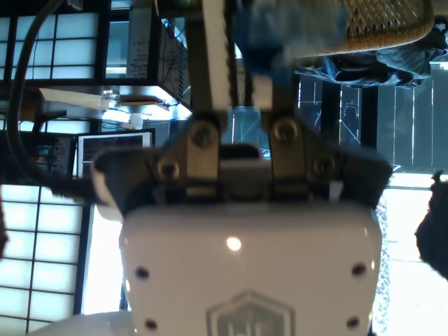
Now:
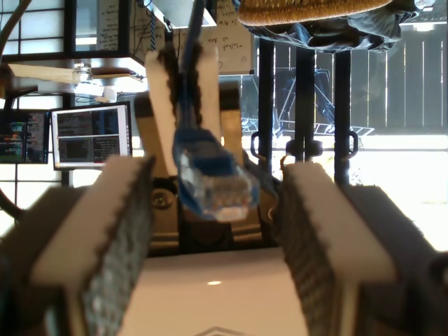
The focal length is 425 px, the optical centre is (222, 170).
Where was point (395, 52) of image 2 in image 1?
[423, 91]
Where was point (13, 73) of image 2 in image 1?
[44, 97]
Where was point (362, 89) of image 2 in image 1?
[388, 126]
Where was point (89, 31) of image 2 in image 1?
[119, 60]
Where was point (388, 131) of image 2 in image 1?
[415, 169]
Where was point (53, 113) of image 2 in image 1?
[80, 137]
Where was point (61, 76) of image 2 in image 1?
[90, 102]
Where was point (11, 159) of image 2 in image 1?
[36, 180]
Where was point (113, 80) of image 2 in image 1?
[140, 108]
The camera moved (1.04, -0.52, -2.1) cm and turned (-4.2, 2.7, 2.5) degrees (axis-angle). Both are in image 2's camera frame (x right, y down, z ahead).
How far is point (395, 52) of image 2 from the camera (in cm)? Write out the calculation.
Match in image 1: (423, 91)
Lens distortion: small
With the camera's turn undone = (423, 91) rotated by (4.2, -2.7, -2.5) degrees = (398, 52)
Parallax in x = 398 - 395 = 3 px, too small to triangulate
Depth ≈ 290.3 cm
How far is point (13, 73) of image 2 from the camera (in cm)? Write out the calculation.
Match in image 1: (44, 97)
Lens distortion: small
With the camera's turn undone = (44, 97) rotated by (4.2, -2.7, -2.5) degrees = (13, 71)
Parallax in y = 71 - 73 = -2 px, too small to triangulate
Depth ≈ 180.6 cm
